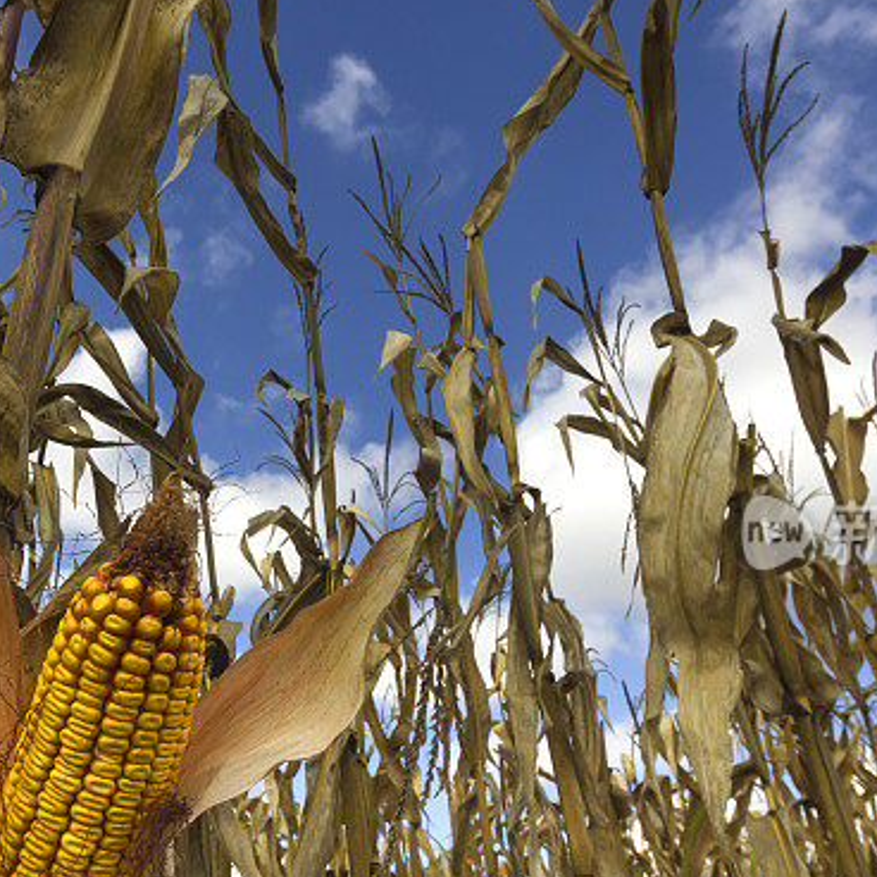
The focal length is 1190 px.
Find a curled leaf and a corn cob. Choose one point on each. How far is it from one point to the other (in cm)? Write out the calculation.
Curled leaf: at (294, 682), depth ≈ 38.5 cm
Corn cob: at (89, 775), depth ≈ 33.0 cm
Offset in the image plane ≈ 5.9 cm
Depth offset = 38.5 − 33.0 = 5.5 cm
Distance = √(offset in the image plane² + depth offset²) = √(5.9² + 5.5²) = 8.1 cm
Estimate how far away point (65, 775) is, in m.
0.332
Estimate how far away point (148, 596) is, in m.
0.325
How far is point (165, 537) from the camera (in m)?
0.344
